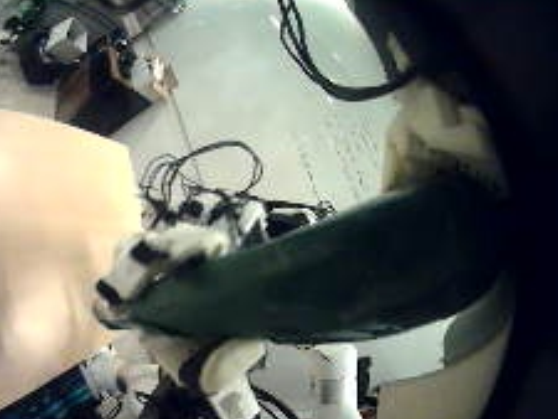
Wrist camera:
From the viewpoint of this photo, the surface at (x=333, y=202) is 1119 millimeters away.
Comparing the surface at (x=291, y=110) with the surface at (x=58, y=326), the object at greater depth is the surface at (x=291, y=110).
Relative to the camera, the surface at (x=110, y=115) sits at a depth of 994 millimeters.
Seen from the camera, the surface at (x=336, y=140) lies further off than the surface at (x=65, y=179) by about 858 millimeters.
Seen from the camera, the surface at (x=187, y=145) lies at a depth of 1153 millimeters.
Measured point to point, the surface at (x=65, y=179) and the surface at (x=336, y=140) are 1284 millimeters apart.
